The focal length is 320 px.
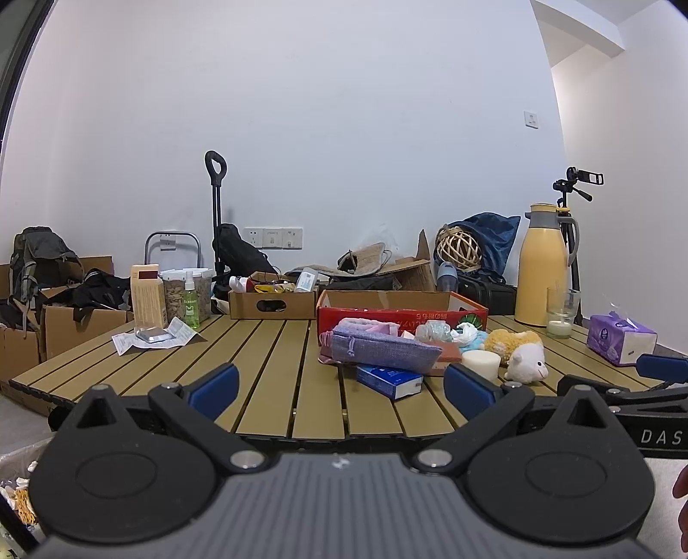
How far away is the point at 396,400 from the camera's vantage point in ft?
1.236

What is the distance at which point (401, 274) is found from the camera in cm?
101.3

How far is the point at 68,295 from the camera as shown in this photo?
79.3cm

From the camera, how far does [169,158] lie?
126.3 cm

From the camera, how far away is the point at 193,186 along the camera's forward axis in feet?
4.239

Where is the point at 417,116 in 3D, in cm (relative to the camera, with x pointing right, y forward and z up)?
(34.6, 130.0, 78.4)

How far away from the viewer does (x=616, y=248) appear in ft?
5.445

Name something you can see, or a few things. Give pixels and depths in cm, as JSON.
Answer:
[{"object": "brown cardboard box", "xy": [271, 301], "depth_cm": 76.8}, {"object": "purple cloth pouch", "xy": [387, 351], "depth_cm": 39.1}, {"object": "white foam cylinder", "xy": [482, 363], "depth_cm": 42.6}, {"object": "red cardboard box", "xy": [400, 312], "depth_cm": 57.0}, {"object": "blue tissue pack", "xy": [389, 381], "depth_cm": 37.4}, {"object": "green spray bottle", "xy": [191, 301], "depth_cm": 66.9}]

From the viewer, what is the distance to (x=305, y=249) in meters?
1.361

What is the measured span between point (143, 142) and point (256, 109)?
0.593 m

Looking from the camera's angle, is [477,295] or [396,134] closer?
[477,295]

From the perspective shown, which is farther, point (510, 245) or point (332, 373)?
point (510, 245)

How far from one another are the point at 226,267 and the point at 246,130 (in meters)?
0.641

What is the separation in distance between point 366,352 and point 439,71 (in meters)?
1.502

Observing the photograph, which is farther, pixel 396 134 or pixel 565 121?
pixel 565 121

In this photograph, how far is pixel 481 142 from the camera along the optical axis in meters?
1.325

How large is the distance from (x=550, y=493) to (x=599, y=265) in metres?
2.642

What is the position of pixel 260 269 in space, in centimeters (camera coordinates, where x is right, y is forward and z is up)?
(-29.2, 112.5, 6.2)
